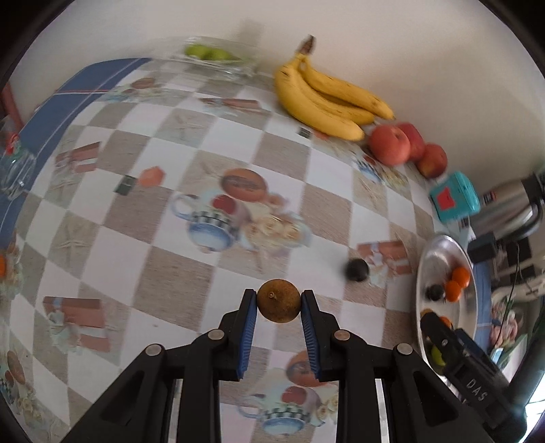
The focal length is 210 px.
**Question:** Estimate how far the brown kiwi at (279, 299) lies from the teal box at (451, 205) in the physical scene. Use cm. A rough figure will do.
**Answer:** 39

**Question:** Confirm or deny: the brown kiwi is wider than 1.2 centimeters. True or false?
**Answer:** true

**Question:** Which of the teal box and the brown kiwi is at the front, depth-wise?
**Answer:** brown kiwi

